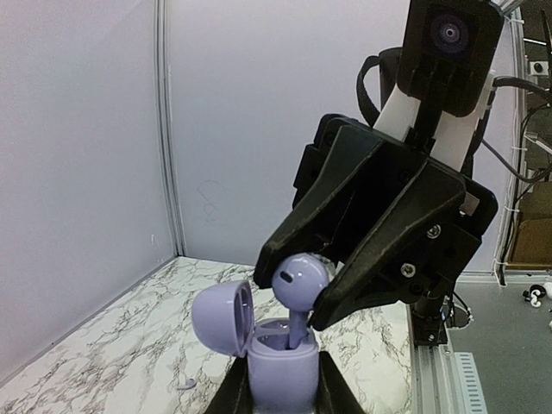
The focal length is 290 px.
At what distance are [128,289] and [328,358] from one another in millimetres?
796

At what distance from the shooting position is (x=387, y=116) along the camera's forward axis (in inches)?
5.34

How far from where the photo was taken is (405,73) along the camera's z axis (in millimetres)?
103

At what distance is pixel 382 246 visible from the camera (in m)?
0.082

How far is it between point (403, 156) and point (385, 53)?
0.368 feet

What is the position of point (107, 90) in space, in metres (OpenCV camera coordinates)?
(-0.463, -0.324, 0.635)

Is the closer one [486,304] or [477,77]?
[477,77]

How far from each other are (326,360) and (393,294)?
2.21 inches

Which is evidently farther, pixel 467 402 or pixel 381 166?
pixel 467 402

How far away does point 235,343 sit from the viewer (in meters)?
0.077

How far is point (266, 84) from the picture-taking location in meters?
0.736

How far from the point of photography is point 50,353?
1.445 ft

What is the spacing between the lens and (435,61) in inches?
3.58

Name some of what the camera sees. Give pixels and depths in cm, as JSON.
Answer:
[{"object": "lilac earbud", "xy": [300, 278], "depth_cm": 7.5}, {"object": "metal rail", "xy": [431, 379], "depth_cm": 39.0}, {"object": "pale lilac charging case", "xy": [283, 366], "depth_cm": 7.0}, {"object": "tiny lilac scrap", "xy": [186, 384], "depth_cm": 41.8}]

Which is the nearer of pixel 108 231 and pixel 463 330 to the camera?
pixel 463 330

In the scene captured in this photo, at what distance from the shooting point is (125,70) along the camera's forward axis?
2.233 ft

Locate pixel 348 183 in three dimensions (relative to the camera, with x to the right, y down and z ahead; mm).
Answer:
(23, -10, 99)

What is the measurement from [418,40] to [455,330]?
0.595 m
